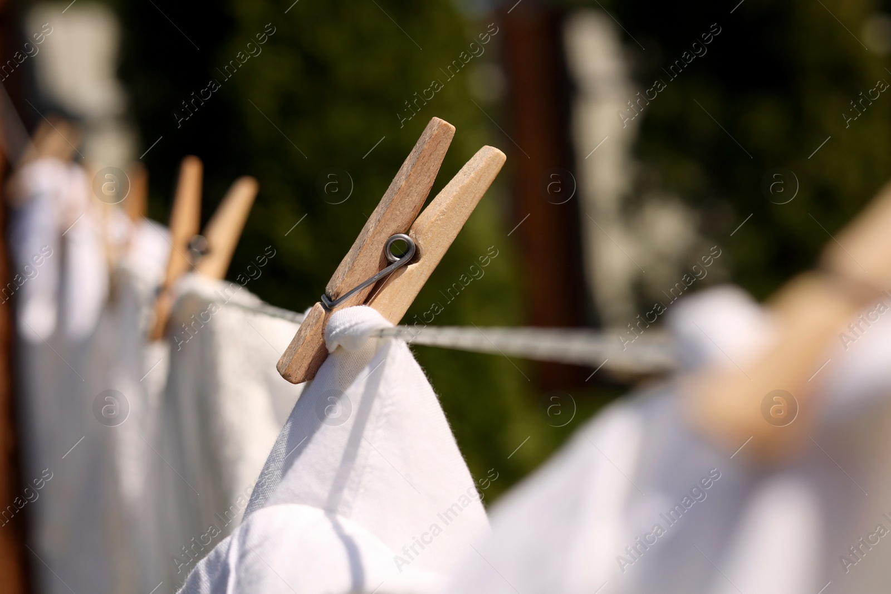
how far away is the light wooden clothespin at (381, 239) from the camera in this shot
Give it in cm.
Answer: 28.2 centimeters
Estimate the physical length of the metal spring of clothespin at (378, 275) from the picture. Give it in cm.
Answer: 2.6 centimeters
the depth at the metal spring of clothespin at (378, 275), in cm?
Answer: 27.8 centimeters
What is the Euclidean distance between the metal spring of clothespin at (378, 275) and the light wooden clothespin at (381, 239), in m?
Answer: 0.010 meters
